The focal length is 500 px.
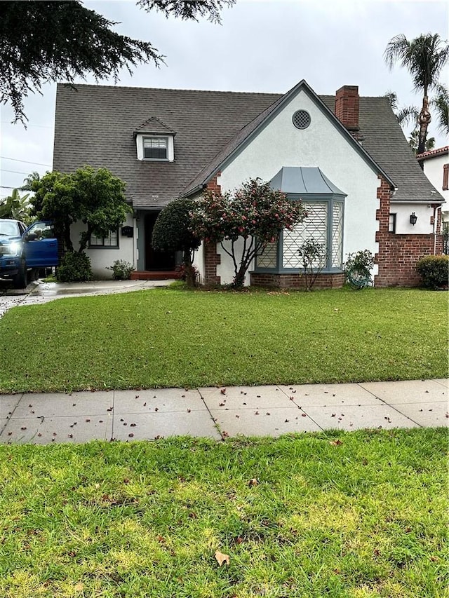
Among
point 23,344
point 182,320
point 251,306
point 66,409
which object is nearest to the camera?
point 66,409

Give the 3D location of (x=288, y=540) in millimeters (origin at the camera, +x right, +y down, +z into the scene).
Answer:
(351, 1323, 2760)

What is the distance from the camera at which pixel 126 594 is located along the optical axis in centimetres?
234

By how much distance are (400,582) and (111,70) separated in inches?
246

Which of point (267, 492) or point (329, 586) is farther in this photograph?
point (267, 492)

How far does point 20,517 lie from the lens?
2949mm

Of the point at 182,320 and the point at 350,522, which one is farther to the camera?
the point at 182,320

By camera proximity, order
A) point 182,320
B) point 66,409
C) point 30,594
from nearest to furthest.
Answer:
point 30,594
point 66,409
point 182,320

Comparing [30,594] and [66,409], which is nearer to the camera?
[30,594]

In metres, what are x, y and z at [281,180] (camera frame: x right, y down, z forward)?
(1.64, -3.40, 14.48)

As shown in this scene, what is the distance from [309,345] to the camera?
23.8 feet

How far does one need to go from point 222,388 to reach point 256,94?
20608mm

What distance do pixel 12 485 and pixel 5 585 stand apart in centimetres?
99

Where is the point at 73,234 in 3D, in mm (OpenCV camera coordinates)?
(-5503, -2349, 18375)

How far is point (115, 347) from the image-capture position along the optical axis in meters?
7.10

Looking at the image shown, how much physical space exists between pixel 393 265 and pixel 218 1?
1151cm

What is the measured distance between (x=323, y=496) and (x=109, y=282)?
14996 mm

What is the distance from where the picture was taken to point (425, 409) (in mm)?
4969

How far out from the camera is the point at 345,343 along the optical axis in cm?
745

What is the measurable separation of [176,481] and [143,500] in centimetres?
32

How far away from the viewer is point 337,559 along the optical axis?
8.49 ft

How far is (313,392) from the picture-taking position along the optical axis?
5.46 m

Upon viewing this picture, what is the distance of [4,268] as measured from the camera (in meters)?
14.1
